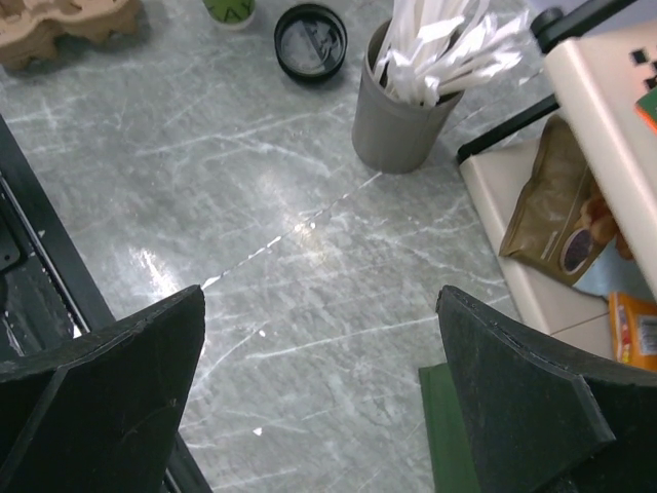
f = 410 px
Between the surface at x=147, y=394 and the surface at x=465, y=182, the more distant from the lens is the surface at x=465, y=182.
From the viewpoint of this photo, the surface at x=524, y=318 is 48 centimeters away.
In the depth comparison of the surface at x=631, y=166 and the surface at x=219, y=277, the closer one is the surface at x=631, y=166.
The camera sees the surface at x=513, y=180 at a depth of 49 centimeters.
The estimated depth of the surface at x=547, y=266 from the camera is 45 centimeters.
